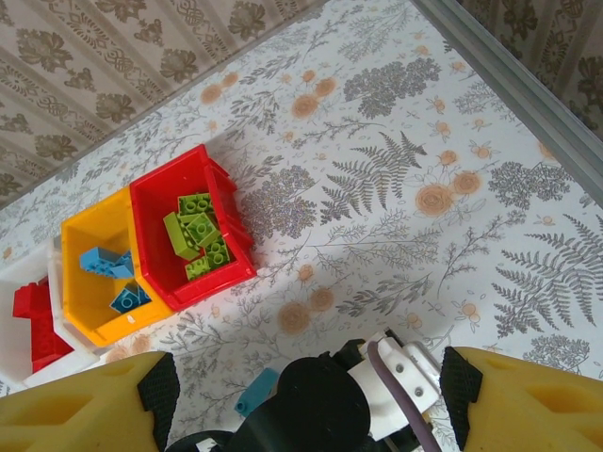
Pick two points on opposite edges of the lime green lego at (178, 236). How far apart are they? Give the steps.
True size ≈ 6.8 cm
Endpoints: (168, 215), (190, 259)
Apparent size = √((190 − 168)² + (259 − 215)²) = 49 px
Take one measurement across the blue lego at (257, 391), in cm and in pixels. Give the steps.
True size ≈ 5.7 cm
Endpoints: (238, 412), (276, 372)
Apparent size = √((276 − 238)² + (412 − 372)²) = 55 px
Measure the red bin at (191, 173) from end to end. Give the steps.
True size ≈ 18.2 cm
Endpoints: (159, 168), (217, 291)
Apparent size = √((217 − 159)² + (291 − 168)²) = 136 px
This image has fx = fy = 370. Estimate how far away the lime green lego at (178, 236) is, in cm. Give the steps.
Depth = focal length × true size / apparent size = 370 × 6.8 / 49 = 51.3 cm
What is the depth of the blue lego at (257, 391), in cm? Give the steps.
Depth = focal length × true size / apparent size = 370 × 5.7 / 55 = 38.3 cm
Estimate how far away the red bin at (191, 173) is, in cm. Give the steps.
Depth = focal length × true size / apparent size = 370 × 18.2 / 136 = 49.5 cm
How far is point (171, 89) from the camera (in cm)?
67.2
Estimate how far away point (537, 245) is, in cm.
37.8
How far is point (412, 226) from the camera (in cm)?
42.8
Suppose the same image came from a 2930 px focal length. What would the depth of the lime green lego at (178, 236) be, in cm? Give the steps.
Depth = focal length × true size / apparent size = 2930 × 6.8 / 49 = 406.6 cm
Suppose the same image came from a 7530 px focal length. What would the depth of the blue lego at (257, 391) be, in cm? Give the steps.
Depth = focal length × true size / apparent size = 7530 × 5.7 / 55 = 780.4 cm
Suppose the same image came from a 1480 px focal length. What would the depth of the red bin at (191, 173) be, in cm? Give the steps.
Depth = focal length × true size / apparent size = 1480 × 18.2 / 136 = 198.1 cm
